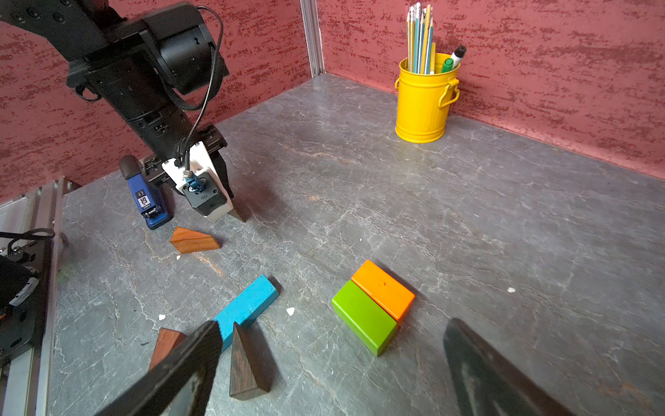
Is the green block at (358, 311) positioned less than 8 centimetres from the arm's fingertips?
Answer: No
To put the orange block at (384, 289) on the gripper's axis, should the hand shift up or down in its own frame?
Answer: Down
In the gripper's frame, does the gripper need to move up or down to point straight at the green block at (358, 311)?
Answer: Down
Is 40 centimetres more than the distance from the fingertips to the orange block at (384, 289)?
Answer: Yes
